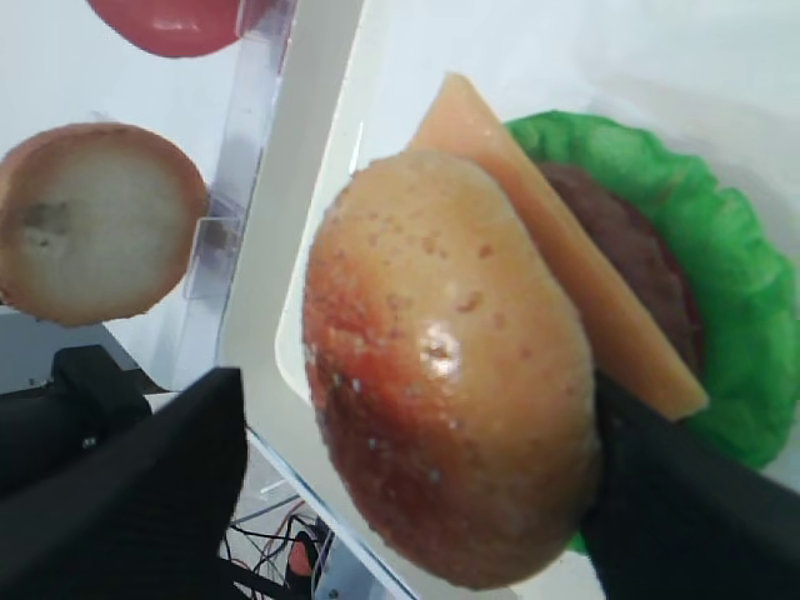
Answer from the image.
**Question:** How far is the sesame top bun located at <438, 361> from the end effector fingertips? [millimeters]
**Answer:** approx 35 mm

